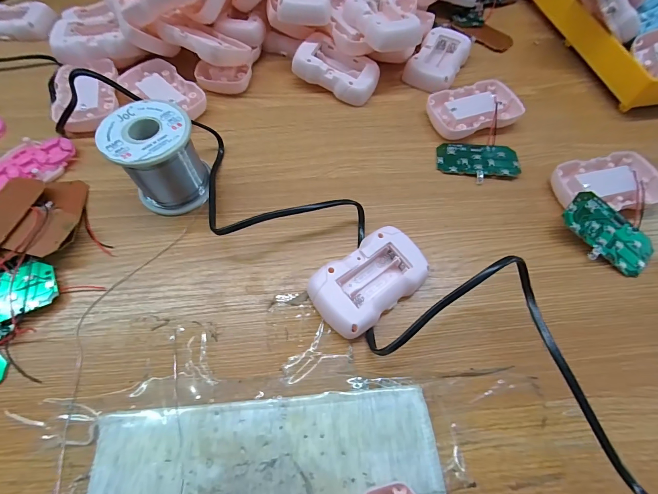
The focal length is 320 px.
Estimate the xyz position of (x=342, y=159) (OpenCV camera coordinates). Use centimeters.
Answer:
(1.2, -8.1, 29.9)

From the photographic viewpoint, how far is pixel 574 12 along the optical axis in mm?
364

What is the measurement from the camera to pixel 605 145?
0.310 meters

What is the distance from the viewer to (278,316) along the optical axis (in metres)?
0.232

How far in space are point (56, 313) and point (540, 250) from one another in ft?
1.223

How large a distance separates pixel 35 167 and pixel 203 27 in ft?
0.704

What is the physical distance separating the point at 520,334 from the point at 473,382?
5.2 cm

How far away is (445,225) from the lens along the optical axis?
0.269m

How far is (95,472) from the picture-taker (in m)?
0.182

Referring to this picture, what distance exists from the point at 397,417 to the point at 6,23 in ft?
1.860

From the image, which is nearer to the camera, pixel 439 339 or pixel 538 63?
pixel 439 339

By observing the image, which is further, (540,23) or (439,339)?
(540,23)

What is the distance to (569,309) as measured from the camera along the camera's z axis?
0.786 feet

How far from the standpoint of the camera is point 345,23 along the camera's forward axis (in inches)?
12.98

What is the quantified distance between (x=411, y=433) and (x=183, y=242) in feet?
0.696

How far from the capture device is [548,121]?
0.329 m

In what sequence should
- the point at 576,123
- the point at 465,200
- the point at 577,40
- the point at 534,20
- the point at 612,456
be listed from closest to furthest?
the point at 612,456, the point at 465,200, the point at 576,123, the point at 577,40, the point at 534,20

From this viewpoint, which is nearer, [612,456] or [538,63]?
[612,456]

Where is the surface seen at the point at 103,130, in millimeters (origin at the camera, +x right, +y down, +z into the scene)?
(-158, -81, 223)

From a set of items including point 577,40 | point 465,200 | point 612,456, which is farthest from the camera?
point 577,40

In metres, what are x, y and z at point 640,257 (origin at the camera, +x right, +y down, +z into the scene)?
(0.247, 0.008, 0.254)

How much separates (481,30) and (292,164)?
0.304m

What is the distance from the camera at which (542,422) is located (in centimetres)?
20.5
